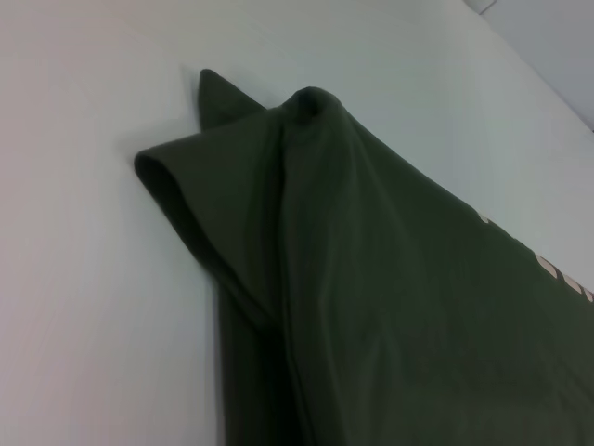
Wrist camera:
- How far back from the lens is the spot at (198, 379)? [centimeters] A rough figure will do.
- 20cm
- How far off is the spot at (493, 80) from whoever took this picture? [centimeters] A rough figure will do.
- 72cm
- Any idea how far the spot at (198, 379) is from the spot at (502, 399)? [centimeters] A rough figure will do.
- 20cm
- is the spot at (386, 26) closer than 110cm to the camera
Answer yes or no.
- Yes
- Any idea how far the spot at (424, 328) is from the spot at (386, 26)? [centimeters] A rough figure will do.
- 33cm
